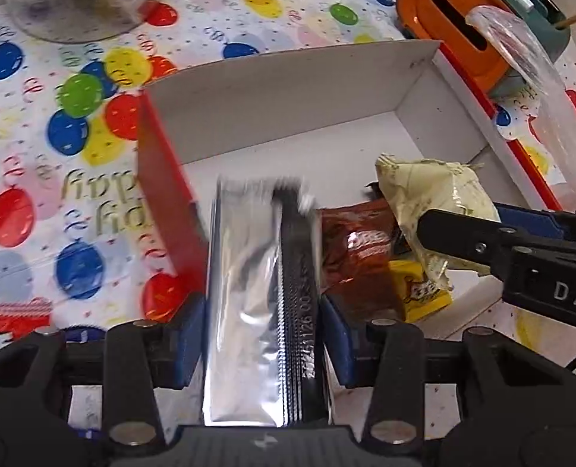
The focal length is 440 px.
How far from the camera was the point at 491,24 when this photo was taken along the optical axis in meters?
0.294

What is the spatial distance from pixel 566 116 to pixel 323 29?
0.315 metres

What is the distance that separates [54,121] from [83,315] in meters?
0.178

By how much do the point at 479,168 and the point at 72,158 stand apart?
36.2 centimetres

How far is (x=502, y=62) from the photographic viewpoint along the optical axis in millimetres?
431

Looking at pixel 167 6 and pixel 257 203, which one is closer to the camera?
pixel 257 203

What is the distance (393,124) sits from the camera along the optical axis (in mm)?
454

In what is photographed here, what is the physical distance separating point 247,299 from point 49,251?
0.763ft

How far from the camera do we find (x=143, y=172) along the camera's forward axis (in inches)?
12.41

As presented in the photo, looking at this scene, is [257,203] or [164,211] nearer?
[257,203]

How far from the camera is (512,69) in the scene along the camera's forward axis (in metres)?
0.430

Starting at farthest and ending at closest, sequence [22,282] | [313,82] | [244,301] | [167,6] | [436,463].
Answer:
[167,6], [313,82], [22,282], [244,301], [436,463]

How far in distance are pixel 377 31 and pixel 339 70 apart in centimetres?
23.4

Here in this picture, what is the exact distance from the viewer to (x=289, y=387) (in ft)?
0.421

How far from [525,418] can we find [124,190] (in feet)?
1.087

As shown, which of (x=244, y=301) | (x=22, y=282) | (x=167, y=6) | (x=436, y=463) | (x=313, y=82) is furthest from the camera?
(x=167, y=6)

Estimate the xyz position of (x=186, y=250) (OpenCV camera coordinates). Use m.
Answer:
(-0.062, 0.011, 0.271)

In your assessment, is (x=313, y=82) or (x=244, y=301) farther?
(x=313, y=82)

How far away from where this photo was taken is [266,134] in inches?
15.12

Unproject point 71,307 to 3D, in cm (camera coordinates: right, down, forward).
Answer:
(-15.4, 5.6, 29.0)

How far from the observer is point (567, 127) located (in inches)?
11.73

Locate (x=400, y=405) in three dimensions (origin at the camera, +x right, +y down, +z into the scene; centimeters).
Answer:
(1.9, 3.0, 7.1)

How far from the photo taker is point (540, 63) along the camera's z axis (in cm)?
29.7
